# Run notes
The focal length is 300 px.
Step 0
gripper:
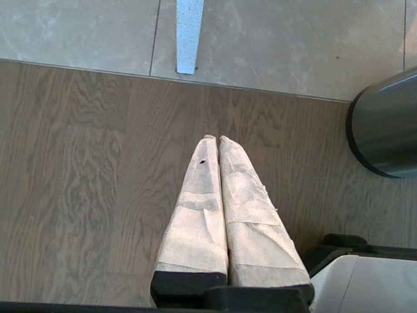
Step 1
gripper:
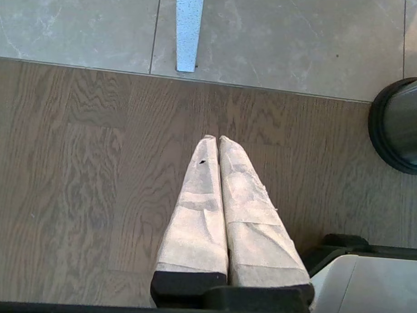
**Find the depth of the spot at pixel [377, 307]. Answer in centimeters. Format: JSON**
{"answer_cm": 42.3}

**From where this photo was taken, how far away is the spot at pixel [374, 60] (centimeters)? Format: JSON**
{"answer_cm": 74.8}

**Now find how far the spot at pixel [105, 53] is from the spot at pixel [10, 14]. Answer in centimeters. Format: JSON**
{"answer_cm": 24.5}

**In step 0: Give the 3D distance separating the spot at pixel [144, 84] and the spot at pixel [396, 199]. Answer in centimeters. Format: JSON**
{"answer_cm": 64.7}

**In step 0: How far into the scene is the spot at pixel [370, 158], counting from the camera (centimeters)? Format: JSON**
{"answer_cm": 69.2}

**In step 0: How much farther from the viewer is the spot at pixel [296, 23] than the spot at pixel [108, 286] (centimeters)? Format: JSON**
{"answer_cm": 11.9}

